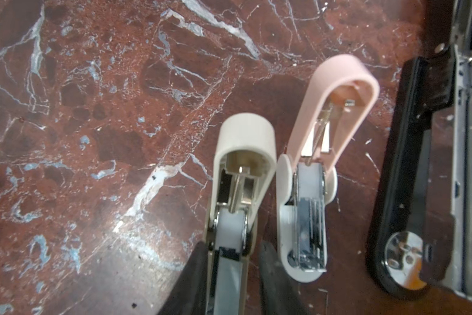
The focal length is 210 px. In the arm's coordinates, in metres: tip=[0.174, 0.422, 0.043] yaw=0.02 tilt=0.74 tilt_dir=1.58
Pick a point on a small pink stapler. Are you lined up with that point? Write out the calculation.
Small pink stapler: pixel (342, 88)
Where the gripper would land, going straight down: (228, 246)
Offset right in the image ≈ 0.043 m
Offset up in the image ≈ 0.060 m
Image right, in the arm's axes = (cos(yaw), sin(yaw)) = (cos(0.02), sin(0.02)) = (1.000, 0.020)
Image up, in the arm's axes = (-sin(yaw), cos(yaw)) = (-0.020, 1.000)
Move = offset right × image right + offset up × image up = 0.043 × (1.000, 0.020) + 0.060 × (-0.020, 1.000) = (0.042, 0.061) m
Goal = tip + move = (0.174, 0.422) + (0.042, 0.061) = (0.216, 0.483) m
Length of the move = √(0.042² + 0.061²) = 0.074 m
Lined up (within 0.02 m)? 0.074 ≥ 0.02, so no
